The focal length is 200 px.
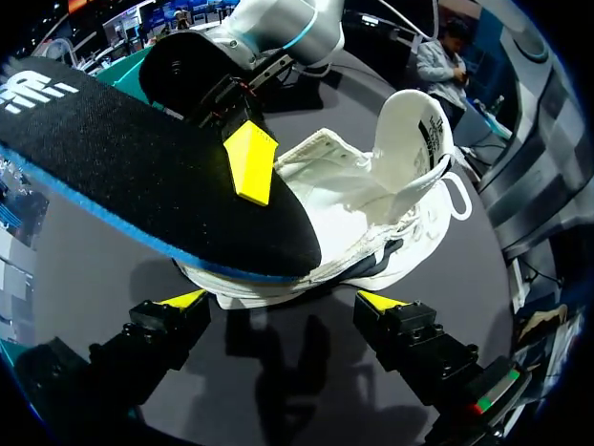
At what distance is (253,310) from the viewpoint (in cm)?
18.2

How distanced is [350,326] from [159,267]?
0.218 meters

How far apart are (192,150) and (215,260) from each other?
50 millimetres

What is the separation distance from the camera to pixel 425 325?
0.067 metres

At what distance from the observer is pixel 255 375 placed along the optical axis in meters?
0.152

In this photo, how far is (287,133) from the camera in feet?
0.969

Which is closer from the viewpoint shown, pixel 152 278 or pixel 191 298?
pixel 191 298

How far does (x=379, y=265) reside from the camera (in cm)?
15.7

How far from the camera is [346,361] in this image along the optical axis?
16.4 cm

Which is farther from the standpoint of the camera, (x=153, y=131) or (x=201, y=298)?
(x=201, y=298)

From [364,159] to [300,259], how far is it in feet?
0.277

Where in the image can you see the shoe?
(374,213)

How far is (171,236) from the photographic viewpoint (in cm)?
5.2

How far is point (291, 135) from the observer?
0.294 metres

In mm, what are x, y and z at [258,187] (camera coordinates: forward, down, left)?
(95, -17, 18)

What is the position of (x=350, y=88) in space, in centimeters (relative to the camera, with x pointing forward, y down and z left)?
(39.5, -32.2, -13.0)

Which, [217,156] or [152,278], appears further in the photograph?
[152,278]

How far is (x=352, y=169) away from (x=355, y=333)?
0.157m
